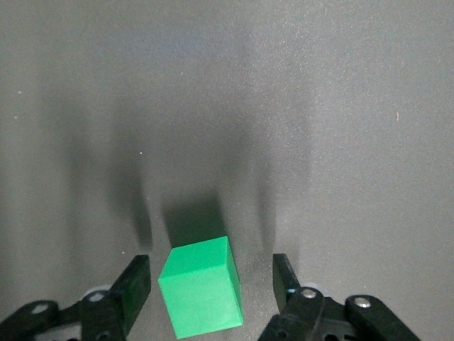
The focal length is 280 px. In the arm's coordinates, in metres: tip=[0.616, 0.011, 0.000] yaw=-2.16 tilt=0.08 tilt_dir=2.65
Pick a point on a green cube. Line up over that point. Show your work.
Green cube: pixel (199, 282)
Spot straight below the gripper: (211, 277)
Error right in the picture: about -0.003 m
Error up in the picture: about 0.016 m
Picture right, in the arm's axes = (cos(yaw), sin(yaw)) = (cos(-2.16), sin(-2.16)) = (-0.556, -0.831)
Picture up, in the arm's axes = (-sin(yaw), cos(yaw)) = (0.831, -0.556)
Move = error right * picture right + error up * picture up = -0.003 * (-0.556, -0.831) + 0.016 * (0.831, -0.556) = (0.015, -0.006) m
Target = tip + move = (0.616, 0.011) + (0.015, -0.006) = (0.631, 0.005) m
Length of the move = sqrt(0.015^2 + (-0.006)^2) = 0.016 m
Lined up before moving (within 0.02 m)? 0.016 < 0.02, so yes
